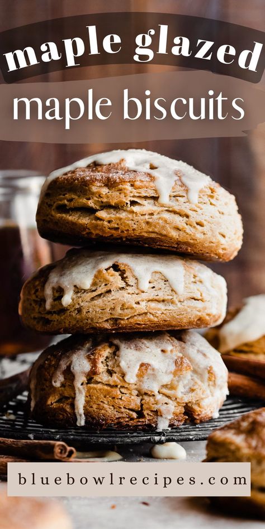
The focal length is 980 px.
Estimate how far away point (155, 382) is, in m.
0.355
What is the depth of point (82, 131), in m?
0.374
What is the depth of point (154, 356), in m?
0.359
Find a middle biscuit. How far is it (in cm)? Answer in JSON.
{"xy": [122, 294], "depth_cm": 34.5}
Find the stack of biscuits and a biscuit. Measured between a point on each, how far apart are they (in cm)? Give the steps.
Stack of biscuits: pixel (129, 294), depth ≈ 34.5 cm
Biscuit: pixel (140, 206), depth ≈ 34.4 cm
Gap in the image plane ≈ 3.1 cm
Depth gap = 34.5 - 34.4 = 0.1 cm
Distance = √(gap in the image plane² + depth gap²) = √(3.1² + 0.1²) = 3.1 cm
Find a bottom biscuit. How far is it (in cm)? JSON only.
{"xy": [128, 381], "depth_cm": 35.2}
